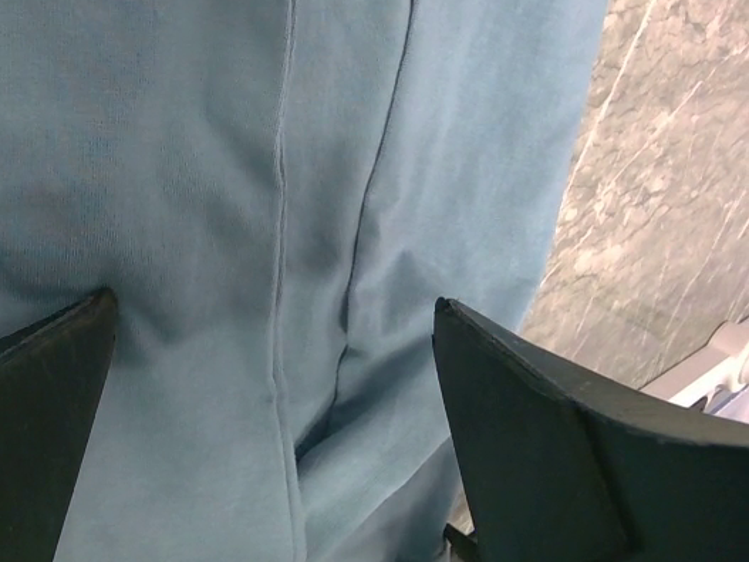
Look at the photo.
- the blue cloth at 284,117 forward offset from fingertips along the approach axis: 5.2 cm
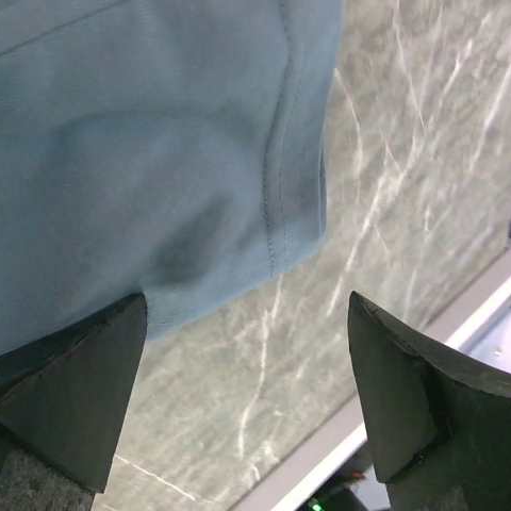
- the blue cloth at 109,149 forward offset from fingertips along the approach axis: 1.3 cm
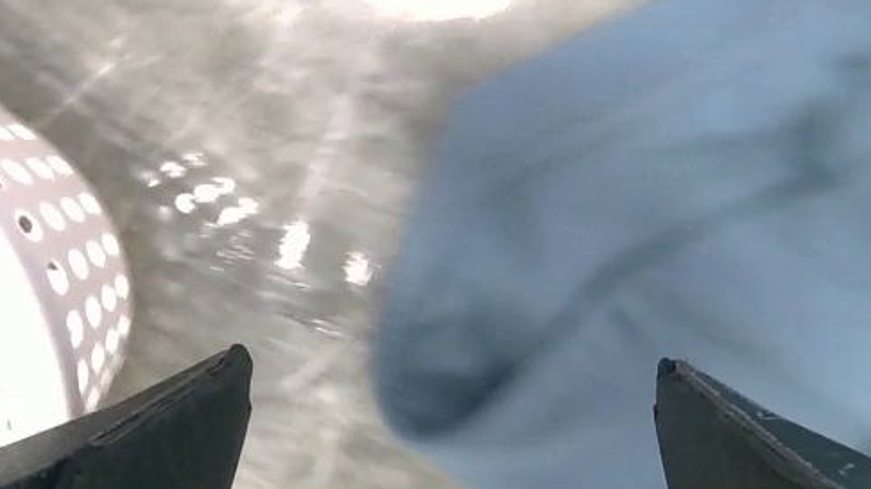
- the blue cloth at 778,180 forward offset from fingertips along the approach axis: 7.1 cm
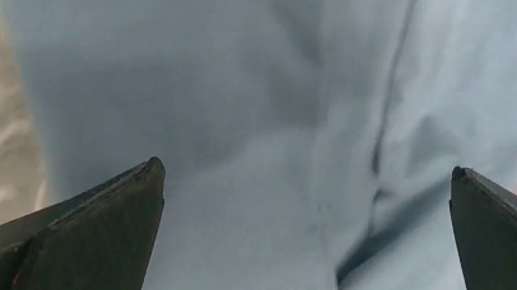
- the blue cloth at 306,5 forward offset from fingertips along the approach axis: 7.0 cm
